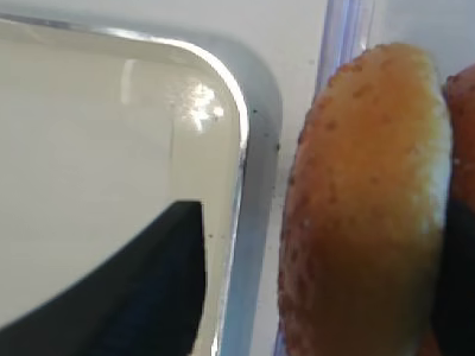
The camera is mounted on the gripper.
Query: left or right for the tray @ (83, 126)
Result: left
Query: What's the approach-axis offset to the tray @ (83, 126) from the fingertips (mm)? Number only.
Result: 96
